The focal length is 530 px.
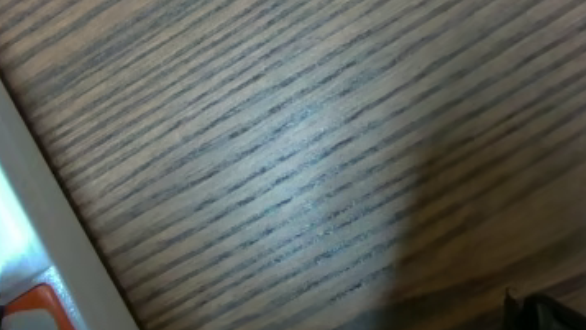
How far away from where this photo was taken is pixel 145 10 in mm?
126

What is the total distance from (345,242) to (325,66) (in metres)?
0.04

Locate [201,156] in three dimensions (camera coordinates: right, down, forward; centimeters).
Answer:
(-2.2, -0.2, 12.3)

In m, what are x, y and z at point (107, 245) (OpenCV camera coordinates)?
(-0.044, 0.019, 0.126)

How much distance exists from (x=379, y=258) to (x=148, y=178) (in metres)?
0.06

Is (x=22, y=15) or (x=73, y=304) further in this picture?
(x=22, y=15)

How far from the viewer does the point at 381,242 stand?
0.381 ft

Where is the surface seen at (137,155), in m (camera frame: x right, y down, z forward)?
(-0.037, -0.002, 0.126)

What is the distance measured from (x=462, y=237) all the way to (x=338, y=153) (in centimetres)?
3.1

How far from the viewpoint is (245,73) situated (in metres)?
0.12

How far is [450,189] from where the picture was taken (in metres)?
0.11

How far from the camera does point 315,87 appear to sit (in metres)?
0.12

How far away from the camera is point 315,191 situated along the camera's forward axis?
11.9 centimetres

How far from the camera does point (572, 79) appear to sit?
11.1 centimetres

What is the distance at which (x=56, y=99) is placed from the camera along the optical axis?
0.13m

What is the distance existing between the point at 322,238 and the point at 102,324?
50mm

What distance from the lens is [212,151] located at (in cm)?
12.3

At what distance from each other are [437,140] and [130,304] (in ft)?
0.26

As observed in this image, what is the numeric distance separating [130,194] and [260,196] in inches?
1.25
